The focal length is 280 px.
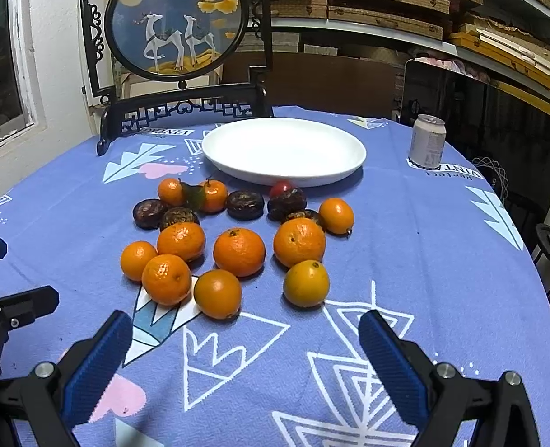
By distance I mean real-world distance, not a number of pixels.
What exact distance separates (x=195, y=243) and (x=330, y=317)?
129 millimetres

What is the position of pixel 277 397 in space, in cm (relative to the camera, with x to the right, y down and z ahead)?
(0.4, 11.1, 15.2)

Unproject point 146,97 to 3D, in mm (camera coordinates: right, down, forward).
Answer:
(-274, -280, 515)

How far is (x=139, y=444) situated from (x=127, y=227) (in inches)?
9.48

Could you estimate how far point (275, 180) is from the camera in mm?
329

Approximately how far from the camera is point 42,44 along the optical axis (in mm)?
764

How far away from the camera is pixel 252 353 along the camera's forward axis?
0.592 ft

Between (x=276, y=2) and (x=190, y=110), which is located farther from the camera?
(x=276, y=2)

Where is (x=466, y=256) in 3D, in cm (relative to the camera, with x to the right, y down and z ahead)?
(22.0, 3.5, 26.0)

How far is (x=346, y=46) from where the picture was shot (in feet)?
3.552

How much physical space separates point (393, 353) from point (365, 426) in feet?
0.326

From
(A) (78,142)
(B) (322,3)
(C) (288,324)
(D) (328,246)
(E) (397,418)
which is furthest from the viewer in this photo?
(A) (78,142)

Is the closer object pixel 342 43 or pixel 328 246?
pixel 328 246

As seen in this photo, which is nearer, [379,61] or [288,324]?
[288,324]

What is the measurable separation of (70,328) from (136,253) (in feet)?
0.300

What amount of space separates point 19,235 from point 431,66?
1.334 metres

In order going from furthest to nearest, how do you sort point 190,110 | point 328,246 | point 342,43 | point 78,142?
1. point 78,142
2. point 342,43
3. point 190,110
4. point 328,246

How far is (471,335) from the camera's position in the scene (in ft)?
0.600

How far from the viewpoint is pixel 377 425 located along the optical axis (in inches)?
5.20

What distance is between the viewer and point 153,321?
19.5cm

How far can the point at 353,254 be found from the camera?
0.267 meters

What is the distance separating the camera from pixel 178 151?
1.539 ft

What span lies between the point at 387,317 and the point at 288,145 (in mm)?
354
